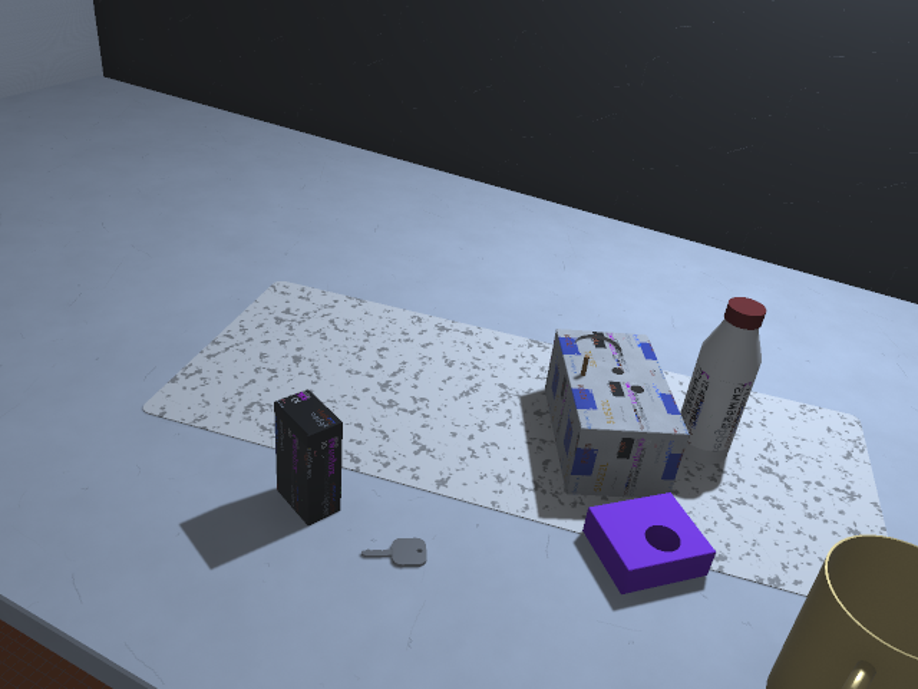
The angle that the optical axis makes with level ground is 33°.
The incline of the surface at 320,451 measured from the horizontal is 90°.
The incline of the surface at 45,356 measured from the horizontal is 0°.
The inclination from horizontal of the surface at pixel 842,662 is 89°.
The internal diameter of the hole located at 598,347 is 4.3 centimetres.
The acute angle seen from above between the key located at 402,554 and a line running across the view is 6°.
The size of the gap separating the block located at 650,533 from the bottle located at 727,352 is 8.1 centimetres.
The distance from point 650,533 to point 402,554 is 18.5 centimetres.
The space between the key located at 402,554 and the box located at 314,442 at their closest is 4.3 centimetres.
